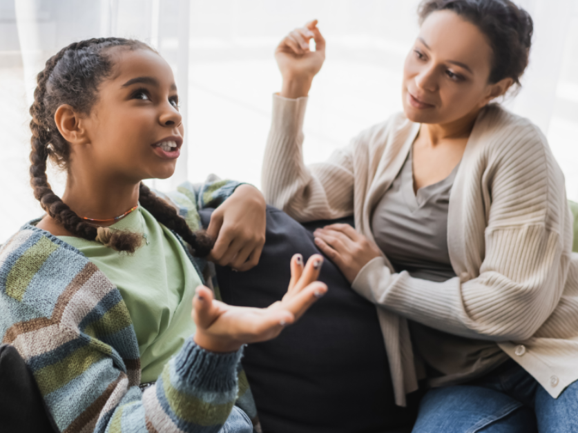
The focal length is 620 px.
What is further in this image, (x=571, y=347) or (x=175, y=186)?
(x=175, y=186)

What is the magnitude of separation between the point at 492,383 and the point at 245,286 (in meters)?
0.60

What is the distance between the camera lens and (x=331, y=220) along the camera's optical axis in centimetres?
153

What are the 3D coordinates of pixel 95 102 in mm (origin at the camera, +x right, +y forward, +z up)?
(-298, 950, 176)

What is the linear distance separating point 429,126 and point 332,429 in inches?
28.4

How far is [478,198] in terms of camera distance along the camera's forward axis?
1.29 meters

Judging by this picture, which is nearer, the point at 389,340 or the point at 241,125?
the point at 389,340

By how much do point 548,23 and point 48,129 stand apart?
5.82 feet

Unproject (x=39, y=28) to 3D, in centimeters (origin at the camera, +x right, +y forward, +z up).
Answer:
(-58, 143, 44)

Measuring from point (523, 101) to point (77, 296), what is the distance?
6.09 feet

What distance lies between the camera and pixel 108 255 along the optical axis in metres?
0.98

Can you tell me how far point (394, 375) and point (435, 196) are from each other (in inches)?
15.9

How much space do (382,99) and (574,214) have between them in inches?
27.4

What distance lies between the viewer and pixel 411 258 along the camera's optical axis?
1443 mm

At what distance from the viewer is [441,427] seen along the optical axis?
1.23 meters

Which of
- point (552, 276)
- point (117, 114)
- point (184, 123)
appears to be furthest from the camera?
point (184, 123)

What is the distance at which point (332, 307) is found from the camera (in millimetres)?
1342

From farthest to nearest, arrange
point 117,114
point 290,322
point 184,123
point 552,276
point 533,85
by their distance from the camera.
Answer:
point 533,85, point 184,123, point 552,276, point 117,114, point 290,322

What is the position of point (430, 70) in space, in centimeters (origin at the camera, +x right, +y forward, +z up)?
(30, 129, 31)

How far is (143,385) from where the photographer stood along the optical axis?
0.98 meters

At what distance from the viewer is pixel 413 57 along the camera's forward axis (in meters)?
1.36

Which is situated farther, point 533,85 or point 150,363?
point 533,85

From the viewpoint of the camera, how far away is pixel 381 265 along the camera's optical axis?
4.47ft
